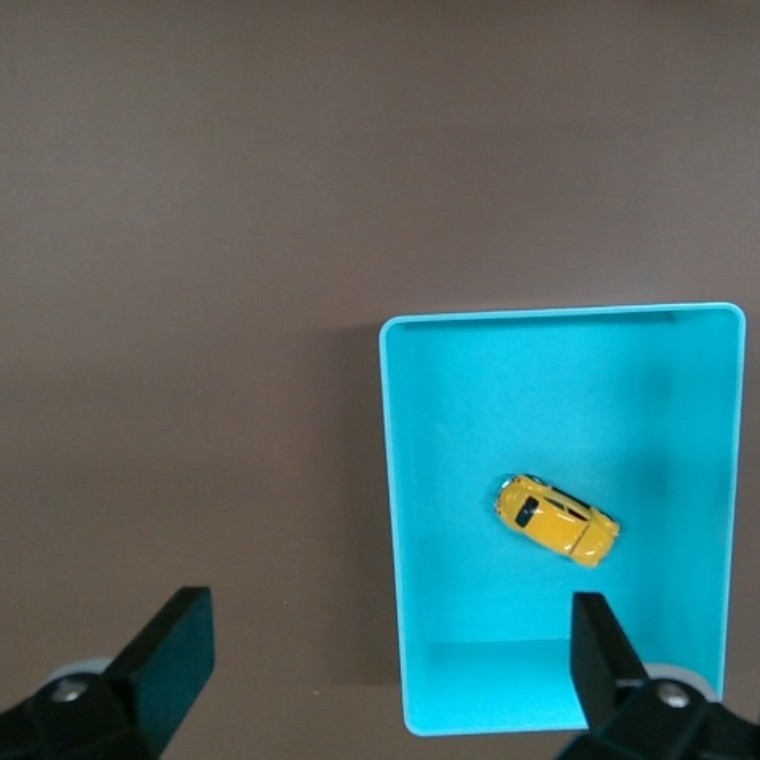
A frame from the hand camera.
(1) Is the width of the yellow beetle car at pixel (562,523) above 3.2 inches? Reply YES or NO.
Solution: NO.
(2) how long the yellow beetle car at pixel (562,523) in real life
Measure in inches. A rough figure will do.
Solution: I make the yellow beetle car at pixel (562,523) about 4 inches.
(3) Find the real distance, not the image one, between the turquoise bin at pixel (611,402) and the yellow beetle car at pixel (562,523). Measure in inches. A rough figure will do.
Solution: That's roughly 4 inches.
